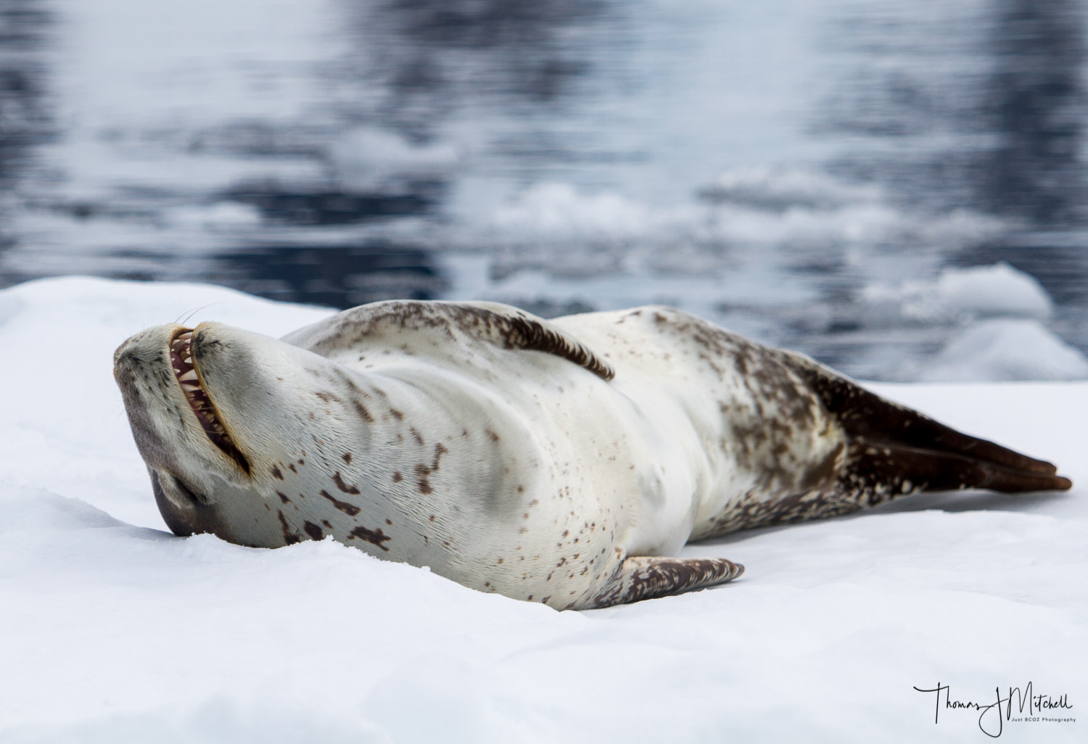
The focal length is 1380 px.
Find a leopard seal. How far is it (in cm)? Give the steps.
Pixel: (526, 445)
Endpoints: (134, 426), (1068, 484)
Size in the image = √((1068 − 134)² + (484 − 426)²) = 936 px
Real size ≈ 230.0 cm
Depth = focal length × real size ÷ size in the image = 1380 × 230.0 ÷ 936 = 339.1 cm
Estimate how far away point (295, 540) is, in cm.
301.2
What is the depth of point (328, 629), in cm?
261.5
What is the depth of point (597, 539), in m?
3.34
